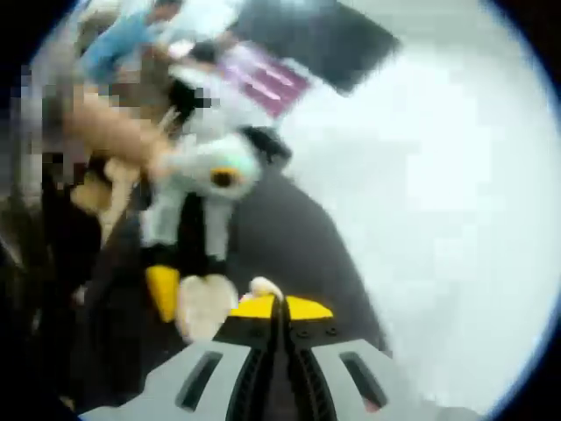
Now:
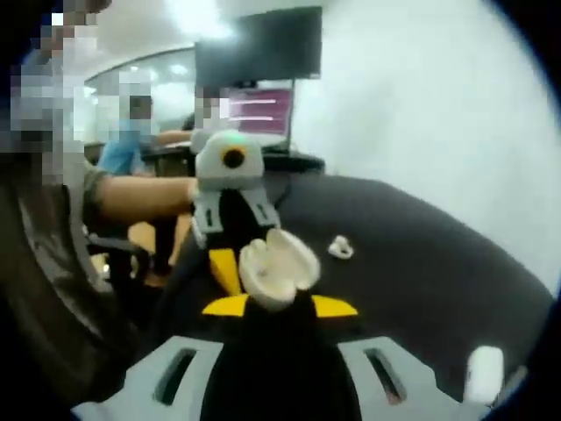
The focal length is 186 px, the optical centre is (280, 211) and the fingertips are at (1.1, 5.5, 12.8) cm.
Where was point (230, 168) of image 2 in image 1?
[213, 184]
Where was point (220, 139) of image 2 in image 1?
[223, 158]
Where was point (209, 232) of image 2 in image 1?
[161, 242]
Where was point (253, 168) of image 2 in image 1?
[235, 195]
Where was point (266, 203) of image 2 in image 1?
[222, 228]
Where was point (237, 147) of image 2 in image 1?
[234, 173]
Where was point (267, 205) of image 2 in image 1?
[222, 233]
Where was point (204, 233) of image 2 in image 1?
[156, 240]
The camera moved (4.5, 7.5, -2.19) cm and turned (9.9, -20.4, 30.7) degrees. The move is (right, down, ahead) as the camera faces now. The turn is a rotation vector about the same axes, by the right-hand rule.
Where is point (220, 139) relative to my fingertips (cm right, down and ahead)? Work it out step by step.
Same point in image 1: (223, 158)
Lens distortion: too large to triangulate
Estimated depth ≈ 17.3 cm
Right of the camera ≈ -6.2 cm
Down from the camera ≈ -7.4 cm
From the fingertips = (right, down, depth) − fingertips = (-6.2, -7.4, 17.3) − (1.1, 5.5, 12.8) = (-7.3, -12.9, 4.5) cm
Between the fingers? no
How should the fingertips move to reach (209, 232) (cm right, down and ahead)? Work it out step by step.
Same point in image 1: (161, 242)
Lens distortion: too large to triangulate
Estimated depth ≈ 16.5 cm
Right of the camera ≈ -6.8 cm
Down from the camera ≈ 2.0 cm
From the fingertips = (right, down, depth) − fingertips = (-6.8, 2.0, 16.5) − (1.1, 5.5, 12.8) = (-7.9, -3.5, 3.7) cm
Between the fingers? no
